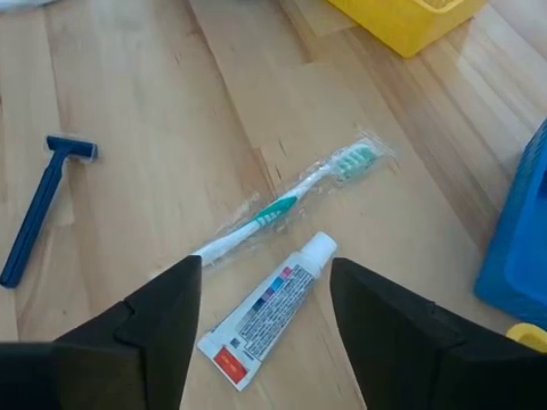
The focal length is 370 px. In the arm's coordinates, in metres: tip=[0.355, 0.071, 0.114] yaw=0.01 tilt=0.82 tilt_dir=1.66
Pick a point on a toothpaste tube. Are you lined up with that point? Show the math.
Toothpaste tube: at (237, 343)
Where the gripper would land if lowered vertically: (273, 326)
Gap right in the picture ≈ -0.021 m
Gap up in the picture ≈ -0.008 m
Picture right, in the arm's axes = (cos(yaw), sin(yaw)) = (cos(0.01), sin(0.01)) = (1.000, 0.010)
Picture up, in the arm's axes = (-sin(yaw), cos(yaw)) = (-0.010, 1.000)
Move = gap right * picture right + gap up * picture up = -0.021 * (1.000, 0.010) + (-0.008) * (-0.010, 1.000) = (-0.021, -0.008) m
Goal = tip + move = (0.355, 0.071) + (-0.021, -0.008) = (0.334, 0.063) m
Distance to move = sqrt((-0.021)^2 + (-0.008)^2) = 0.022 m
Lined up (within 0.02 m)? 0.022 >= 0.02, so no
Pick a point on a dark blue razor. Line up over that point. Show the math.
Dark blue razor: at (67, 147)
Where the gripper would land if lowered vertically: (273, 326)
Gap right in the picture ≈ -0.149 m
Gap up in the picture ≈ 0.130 m
Picture right, in the arm's axes = (cos(yaw), sin(yaw)) = (cos(0.01), sin(0.01)) = (1.000, 0.010)
Picture up, in the arm's axes = (-sin(yaw), cos(yaw)) = (-0.010, 1.000)
Move = gap right * picture right + gap up * picture up = -0.149 * (1.000, 0.010) + 0.130 * (-0.010, 1.000) = (-0.150, 0.129) m
Goal = tip + move = (0.355, 0.071) + (-0.150, 0.129) = (0.205, 0.200) m
Distance to move = sqrt((-0.150)^2 + 0.129^2) = 0.198 m
Lined up to begin with (within 0.02 m)? 0.198 >= 0.02, so no
